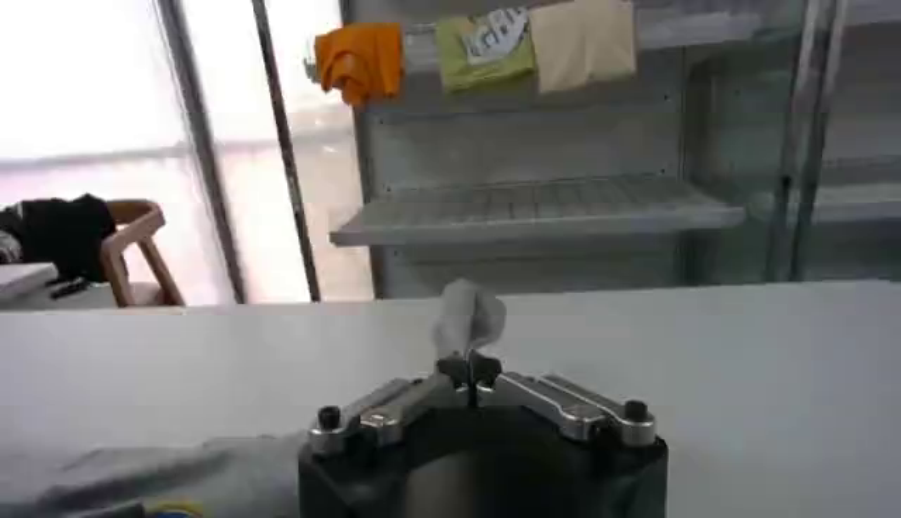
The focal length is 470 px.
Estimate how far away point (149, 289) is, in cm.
154.3
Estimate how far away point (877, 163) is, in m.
1.194
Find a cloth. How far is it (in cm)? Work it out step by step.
Location: (361, 49)
Edge pixels: (317, 65), (401, 65)
Span in pixels = 401 - 317 = 84 px
Actual span ~ 18.0 cm
Distance = focal length * actual span / span in pixels = 470 * 18.0 / 84 = 100.7 cm
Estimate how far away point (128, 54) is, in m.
1.648
